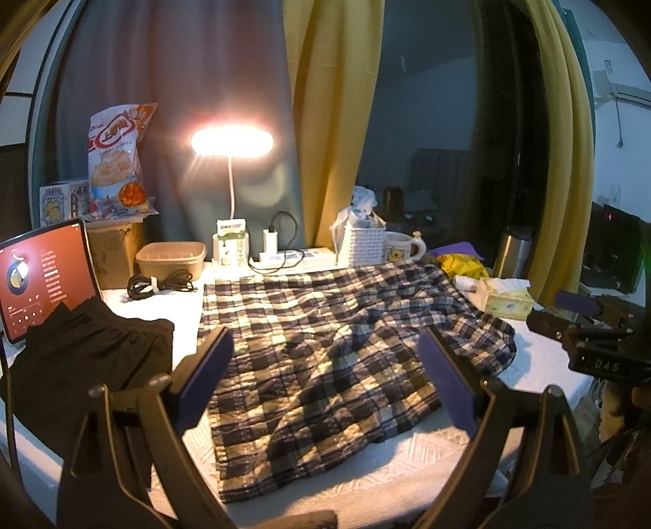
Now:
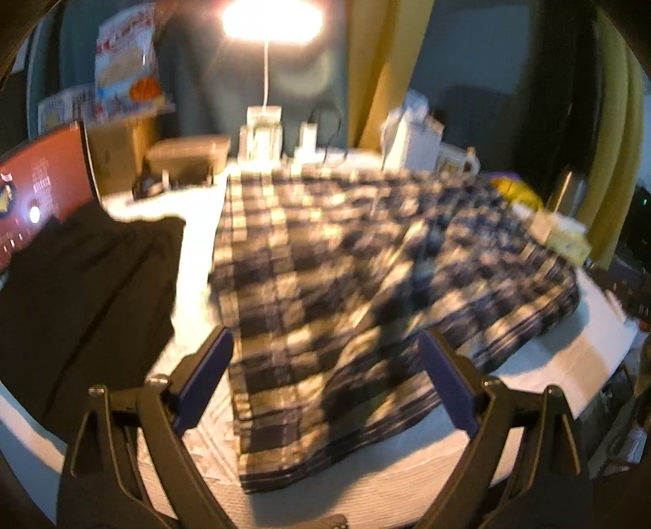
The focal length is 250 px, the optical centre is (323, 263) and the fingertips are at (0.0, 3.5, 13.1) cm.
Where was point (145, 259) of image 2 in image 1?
[147, 356]
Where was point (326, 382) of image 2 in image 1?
[270, 438]
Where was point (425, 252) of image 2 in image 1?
[351, 347]
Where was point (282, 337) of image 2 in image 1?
[245, 412]
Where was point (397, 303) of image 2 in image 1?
[319, 390]
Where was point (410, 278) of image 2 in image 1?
[332, 371]
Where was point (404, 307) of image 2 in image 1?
[325, 391]
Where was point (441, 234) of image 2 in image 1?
[370, 326]
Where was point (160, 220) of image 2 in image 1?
[154, 321]
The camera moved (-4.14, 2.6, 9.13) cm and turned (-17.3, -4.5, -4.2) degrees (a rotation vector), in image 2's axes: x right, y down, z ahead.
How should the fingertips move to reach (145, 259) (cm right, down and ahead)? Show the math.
Match in image 1: (147, 356)
Lens distortion: too large to triangulate
Depth ≈ 18.7 cm
Right of the camera ≈ -16.3 cm
Down from the camera ≈ -0.3 cm
Offset = (right, down, depth) - fingertips = (-16.3, -0.3, 18.7) - (0.0, 3.5, 13.1) = (-16.3, -3.8, 5.6) cm
Is that point where the fingertips would close? no
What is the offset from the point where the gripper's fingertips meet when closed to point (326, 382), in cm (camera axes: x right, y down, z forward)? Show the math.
Match in image 1: (270, 438)
Lens distortion: too large to triangulate
Depth ≈ 13.1 cm
Right of the camera ≈ 0.2 cm
Down from the camera ≈ 6.8 cm
Offset = (right, down, depth) - fingertips = (0.2, 6.8, 13.1) - (0.0, 3.5, 13.1) = (0.2, 3.3, 0.0) cm
Is that point where the fingertips would close? no
